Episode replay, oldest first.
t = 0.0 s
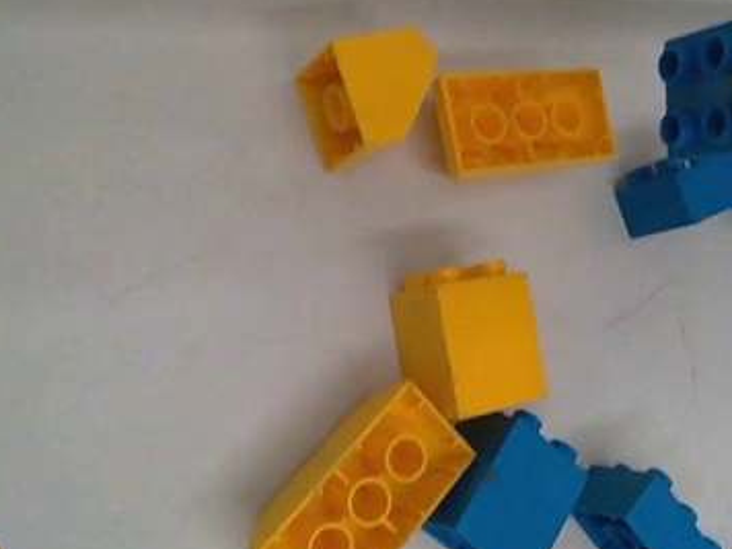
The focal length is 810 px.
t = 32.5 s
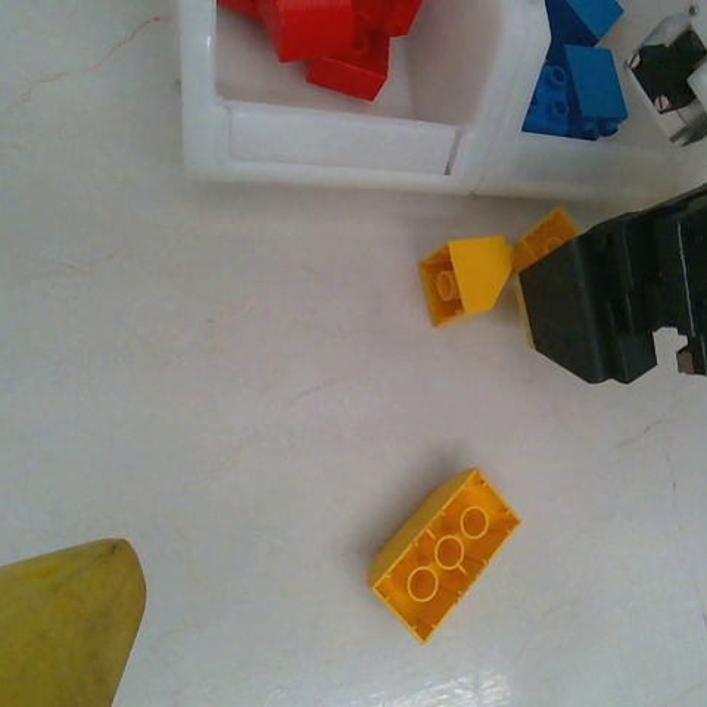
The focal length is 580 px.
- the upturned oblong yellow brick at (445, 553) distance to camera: 23.3cm
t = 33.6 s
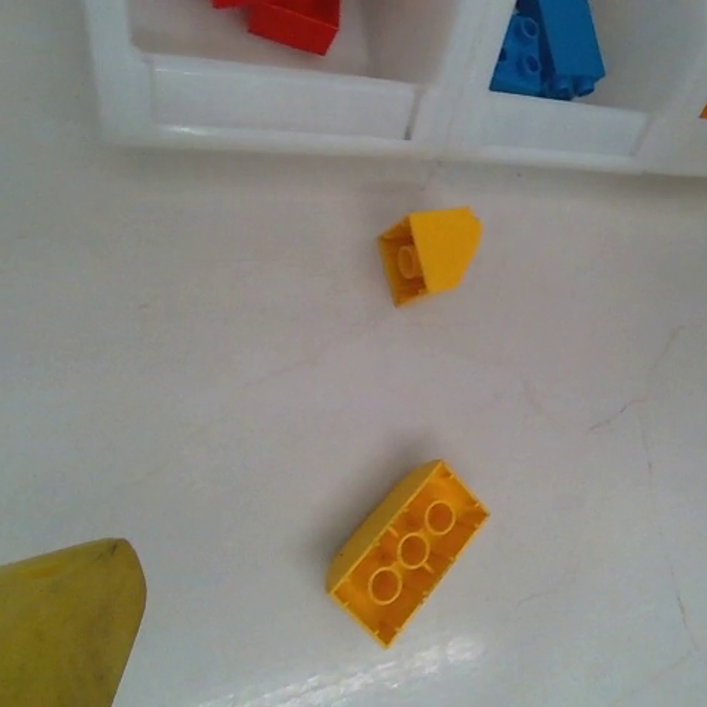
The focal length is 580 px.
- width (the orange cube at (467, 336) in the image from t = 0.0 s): 4.3cm
